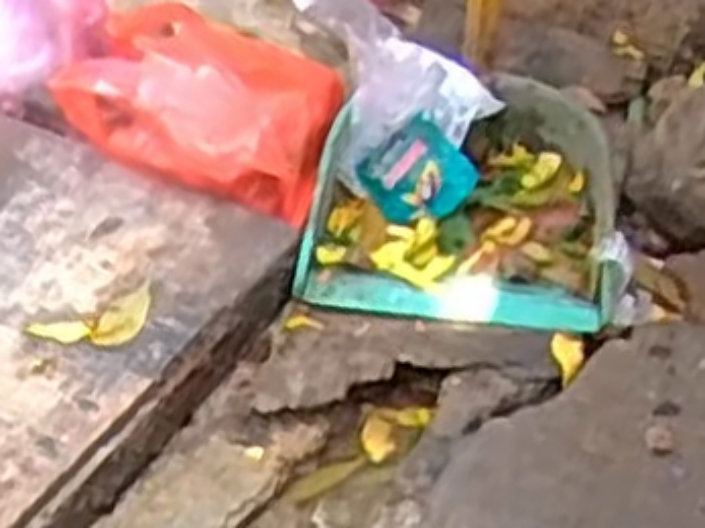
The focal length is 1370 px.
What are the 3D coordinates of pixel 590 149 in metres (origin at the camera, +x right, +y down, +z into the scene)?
(0.230, -0.111, 1.337)

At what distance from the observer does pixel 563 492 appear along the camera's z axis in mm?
1043

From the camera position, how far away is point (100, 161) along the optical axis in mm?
1300

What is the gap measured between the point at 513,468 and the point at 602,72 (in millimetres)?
654

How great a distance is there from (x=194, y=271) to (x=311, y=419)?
165 millimetres

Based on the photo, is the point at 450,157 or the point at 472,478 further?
the point at 450,157

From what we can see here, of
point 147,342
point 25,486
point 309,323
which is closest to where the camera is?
point 25,486

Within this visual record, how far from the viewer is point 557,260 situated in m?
1.255

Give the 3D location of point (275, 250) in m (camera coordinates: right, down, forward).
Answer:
(-0.068, -0.011, 1.217)

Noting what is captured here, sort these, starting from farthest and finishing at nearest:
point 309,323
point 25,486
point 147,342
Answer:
point 309,323 → point 147,342 → point 25,486

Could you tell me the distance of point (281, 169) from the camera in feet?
4.021

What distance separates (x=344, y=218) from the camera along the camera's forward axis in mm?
1286

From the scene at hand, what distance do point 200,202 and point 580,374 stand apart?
14.85 inches

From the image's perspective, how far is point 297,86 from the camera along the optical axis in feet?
4.308

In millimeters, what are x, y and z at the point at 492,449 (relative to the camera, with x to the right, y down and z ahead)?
(111, 147, 1081)

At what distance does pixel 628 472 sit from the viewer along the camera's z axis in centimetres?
106.4

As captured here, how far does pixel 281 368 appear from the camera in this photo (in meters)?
1.164

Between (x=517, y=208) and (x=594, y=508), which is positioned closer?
(x=594, y=508)

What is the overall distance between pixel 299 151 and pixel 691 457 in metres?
0.448

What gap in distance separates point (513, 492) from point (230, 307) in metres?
0.279

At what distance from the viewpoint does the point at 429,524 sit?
102.2cm

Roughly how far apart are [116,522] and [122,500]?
19mm
